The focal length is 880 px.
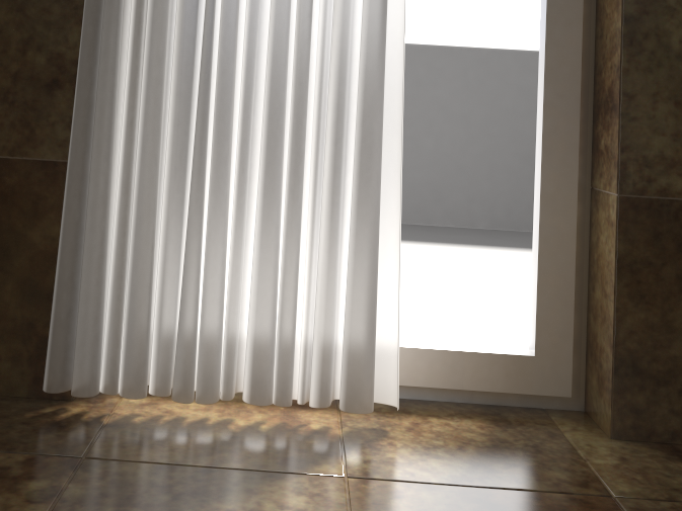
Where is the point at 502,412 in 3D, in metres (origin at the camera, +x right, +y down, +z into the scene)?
(0.25, 0.24, 1.50)

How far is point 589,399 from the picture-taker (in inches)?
59.8

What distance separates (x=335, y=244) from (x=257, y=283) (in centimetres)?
13

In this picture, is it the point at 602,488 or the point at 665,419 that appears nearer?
the point at 602,488

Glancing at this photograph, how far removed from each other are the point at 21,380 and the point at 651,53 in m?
1.07

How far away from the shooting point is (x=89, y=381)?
1.31 m

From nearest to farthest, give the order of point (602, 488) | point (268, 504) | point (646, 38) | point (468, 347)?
point (268, 504) < point (602, 488) < point (646, 38) < point (468, 347)

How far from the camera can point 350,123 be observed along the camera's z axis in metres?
1.33

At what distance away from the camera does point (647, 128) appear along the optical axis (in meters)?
1.35

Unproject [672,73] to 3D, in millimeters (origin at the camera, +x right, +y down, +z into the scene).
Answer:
(504, -274, 1340)

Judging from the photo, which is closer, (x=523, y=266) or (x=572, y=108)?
(x=572, y=108)

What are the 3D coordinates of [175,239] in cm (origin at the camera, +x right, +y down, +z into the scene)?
(-24, -2, 131)

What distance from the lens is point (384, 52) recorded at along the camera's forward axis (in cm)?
127

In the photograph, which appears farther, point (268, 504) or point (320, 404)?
point (320, 404)

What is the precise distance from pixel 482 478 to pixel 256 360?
0.34m

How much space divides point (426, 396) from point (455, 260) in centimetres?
159

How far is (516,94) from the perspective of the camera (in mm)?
3896

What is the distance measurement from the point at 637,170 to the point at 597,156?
0.10 metres

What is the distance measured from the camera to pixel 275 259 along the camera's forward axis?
51.8 inches

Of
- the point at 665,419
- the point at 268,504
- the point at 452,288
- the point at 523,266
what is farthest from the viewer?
the point at 523,266

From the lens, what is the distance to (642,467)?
1.33m

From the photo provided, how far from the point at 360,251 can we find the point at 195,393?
1.24 ft

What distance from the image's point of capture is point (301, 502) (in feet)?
3.70
